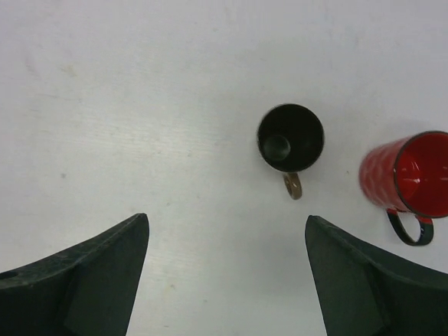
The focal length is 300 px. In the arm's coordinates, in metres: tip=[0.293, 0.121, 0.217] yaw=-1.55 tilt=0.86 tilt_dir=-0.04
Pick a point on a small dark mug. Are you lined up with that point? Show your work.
Small dark mug: at (290, 138)
Where the gripper would land if lowered vertically: (221, 197)
Error right in the picture ≈ 0.081 m
Error up in the picture ≈ 0.070 m
Picture right, in the arm's axes = (cos(yaw), sin(yaw)) = (cos(-1.55), sin(-1.55)) = (0.021, -1.000)
Picture up, in the arm's axes = (-sin(yaw), cos(yaw)) = (1.000, 0.021)
Move = error right × picture right + error up × picture up = 0.081 × (0.021, -1.000) + 0.070 × (1.000, 0.021) = (0.072, -0.080) m
Goal = tip + move = (0.293, 0.121) + (0.072, -0.080) = (0.365, 0.041) m
Distance to move = √(0.072² + (-0.080)²) = 0.108 m
Lined up (within 0.02 m)? 0.108 ≥ 0.02, so no
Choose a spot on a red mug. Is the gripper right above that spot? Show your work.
Red mug: at (418, 174)
Where the gripper would land if lowered vertically: (221, 197)
Error right in the picture ≈ 0.242 m
Error up in the picture ≈ 0.028 m
Picture right, in the arm's axes = (cos(yaw), sin(yaw)) = (cos(-1.55), sin(-1.55)) = (0.021, -1.000)
Picture up, in the arm's axes = (-sin(yaw), cos(yaw)) = (1.000, 0.021)
Move = error right × picture right + error up × picture up = 0.242 × (0.021, -1.000) + 0.028 × (1.000, 0.021) = (0.033, -0.241) m
Goal = tip + move = (0.293, 0.121) + (0.033, -0.241) = (0.326, -0.120) m
Distance to move = √(0.033² + (-0.241)²) = 0.243 m
Lined up (within 0.02 m)? 0.243 ≥ 0.02, so no
